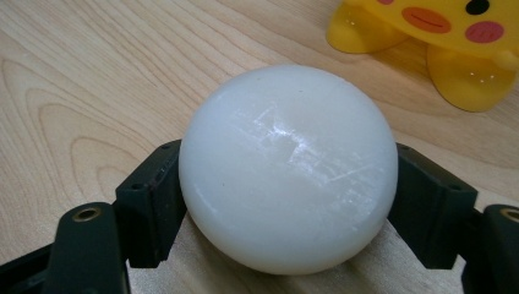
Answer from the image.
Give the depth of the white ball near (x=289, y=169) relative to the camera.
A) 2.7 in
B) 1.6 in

A

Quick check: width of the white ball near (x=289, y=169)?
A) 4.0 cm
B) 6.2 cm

B

